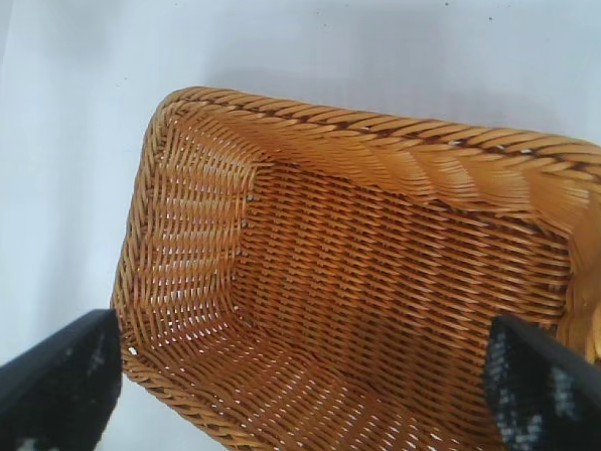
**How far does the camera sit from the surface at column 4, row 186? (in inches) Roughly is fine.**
23

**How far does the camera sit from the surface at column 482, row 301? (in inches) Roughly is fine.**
11

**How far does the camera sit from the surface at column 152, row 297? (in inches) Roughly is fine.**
14

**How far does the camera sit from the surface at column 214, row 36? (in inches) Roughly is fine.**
16

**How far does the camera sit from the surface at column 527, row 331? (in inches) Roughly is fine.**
4

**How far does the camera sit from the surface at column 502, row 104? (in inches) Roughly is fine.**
11

